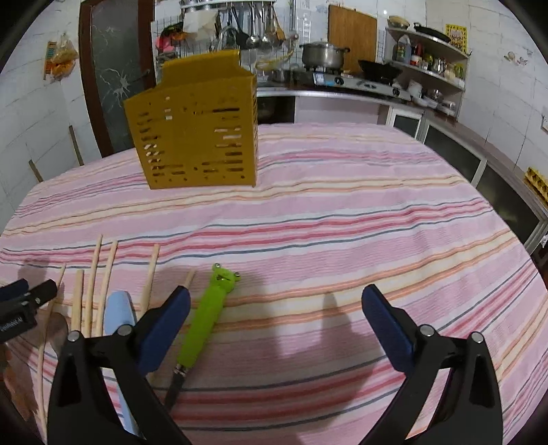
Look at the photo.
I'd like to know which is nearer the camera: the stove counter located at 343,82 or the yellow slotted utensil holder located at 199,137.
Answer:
That would be the yellow slotted utensil holder.
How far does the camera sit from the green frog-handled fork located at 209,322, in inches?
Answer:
Roughly 5.0 in from the viewpoint.
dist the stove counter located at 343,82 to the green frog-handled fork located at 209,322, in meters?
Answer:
It's about 1.193 m.
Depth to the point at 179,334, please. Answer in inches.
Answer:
It's roughly 4.8 in from the lens.
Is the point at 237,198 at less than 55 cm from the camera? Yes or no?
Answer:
Yes.
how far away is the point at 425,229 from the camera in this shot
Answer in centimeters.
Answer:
About 18.9 cm.
